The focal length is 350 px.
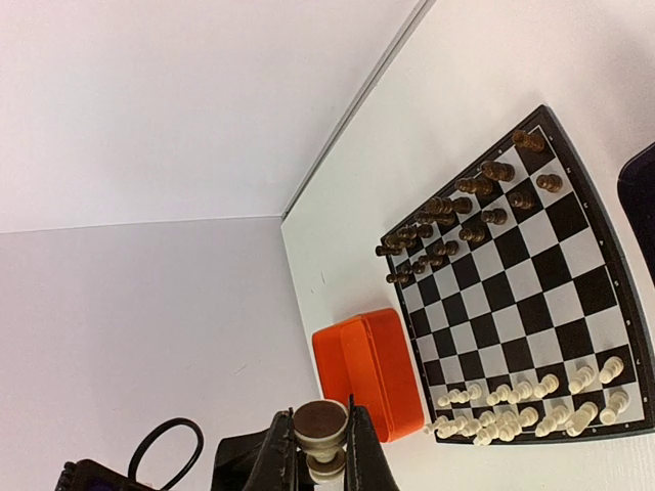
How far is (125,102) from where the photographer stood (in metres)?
0.435

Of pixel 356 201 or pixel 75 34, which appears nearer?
pixel 75 34

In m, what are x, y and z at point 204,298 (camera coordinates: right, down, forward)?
(-0.258, 0.117, 0.749)

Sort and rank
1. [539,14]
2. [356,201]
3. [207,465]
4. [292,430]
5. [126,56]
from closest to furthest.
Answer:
[292,430] < [539,14] < [126,56] < [356,201] < [207,465]

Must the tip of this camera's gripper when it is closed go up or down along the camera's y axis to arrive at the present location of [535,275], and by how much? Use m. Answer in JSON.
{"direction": "up", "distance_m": 0.026}

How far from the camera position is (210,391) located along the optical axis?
2.191 ft

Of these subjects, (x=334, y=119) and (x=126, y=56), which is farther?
(x=334, y=119)

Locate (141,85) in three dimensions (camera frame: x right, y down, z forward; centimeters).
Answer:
(-25.1, -22.5, 41.7)

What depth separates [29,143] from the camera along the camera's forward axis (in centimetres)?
42.2

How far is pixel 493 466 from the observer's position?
12.35 inches

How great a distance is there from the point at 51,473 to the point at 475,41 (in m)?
0.985

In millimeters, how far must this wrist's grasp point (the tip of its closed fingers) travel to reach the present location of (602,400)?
263

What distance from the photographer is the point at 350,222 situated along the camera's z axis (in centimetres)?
57.1

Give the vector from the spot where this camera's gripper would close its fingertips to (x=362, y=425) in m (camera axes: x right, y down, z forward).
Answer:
(0.011, -0.007, -0.012)

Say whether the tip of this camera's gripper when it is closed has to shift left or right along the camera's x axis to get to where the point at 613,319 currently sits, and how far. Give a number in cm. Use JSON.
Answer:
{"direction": "right", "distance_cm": 22.4}

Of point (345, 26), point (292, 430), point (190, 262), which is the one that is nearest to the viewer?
point (292, 430)

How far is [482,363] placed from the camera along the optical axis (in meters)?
0.322

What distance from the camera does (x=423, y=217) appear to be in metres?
0.338

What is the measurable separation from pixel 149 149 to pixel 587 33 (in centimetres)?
62.5

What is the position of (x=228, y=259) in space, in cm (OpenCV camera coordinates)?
(-21.5, 3.2, 80.9)

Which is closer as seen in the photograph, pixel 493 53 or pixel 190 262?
pixel 493 53

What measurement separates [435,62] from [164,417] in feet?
2.500

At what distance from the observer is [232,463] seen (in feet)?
0.502

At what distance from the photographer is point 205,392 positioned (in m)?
0.662

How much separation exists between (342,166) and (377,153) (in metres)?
0.101

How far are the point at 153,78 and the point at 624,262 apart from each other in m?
0.565

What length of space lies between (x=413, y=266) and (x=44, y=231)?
79.6cm
